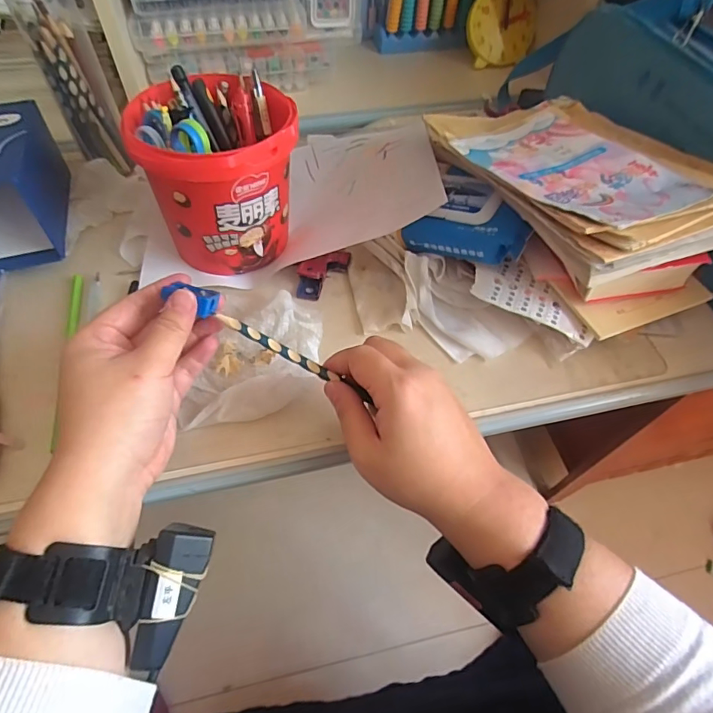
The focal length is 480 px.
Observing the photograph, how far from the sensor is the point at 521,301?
0.399 meters

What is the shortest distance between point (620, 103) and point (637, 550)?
833mm

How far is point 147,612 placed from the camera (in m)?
0.250

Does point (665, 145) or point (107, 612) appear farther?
point (665, 145)

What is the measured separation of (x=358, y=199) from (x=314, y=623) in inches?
27.00

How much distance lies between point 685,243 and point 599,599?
0.801 feet

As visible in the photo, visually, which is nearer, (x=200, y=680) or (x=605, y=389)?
(x=605, y=389)

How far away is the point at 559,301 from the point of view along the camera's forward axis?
403 mm

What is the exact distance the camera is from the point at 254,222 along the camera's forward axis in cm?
39.4

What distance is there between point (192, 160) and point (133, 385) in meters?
0.172

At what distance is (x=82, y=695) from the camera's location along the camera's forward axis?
8.66 inches

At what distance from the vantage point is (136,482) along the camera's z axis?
0.871 feet

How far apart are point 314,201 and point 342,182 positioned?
0.126 ft

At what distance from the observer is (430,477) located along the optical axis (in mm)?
268

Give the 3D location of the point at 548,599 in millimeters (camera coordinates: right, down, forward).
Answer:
(101, 128, 255)

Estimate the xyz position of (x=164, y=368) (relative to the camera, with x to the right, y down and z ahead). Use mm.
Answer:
(-112, 7, 275)

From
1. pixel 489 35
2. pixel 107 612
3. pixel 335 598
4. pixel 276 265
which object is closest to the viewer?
pixel 107 612

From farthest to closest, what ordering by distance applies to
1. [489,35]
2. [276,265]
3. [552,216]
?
1. [489,35]
2. [276,265]
3. [552,216]

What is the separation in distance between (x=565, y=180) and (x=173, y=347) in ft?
1.051

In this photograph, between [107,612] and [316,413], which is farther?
[316,413]

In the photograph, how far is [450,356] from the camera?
0.402 metres

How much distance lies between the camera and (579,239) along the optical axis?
32.4 centimetres

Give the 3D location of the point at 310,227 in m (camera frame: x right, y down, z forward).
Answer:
(-0.044, -0.126, 0.460)
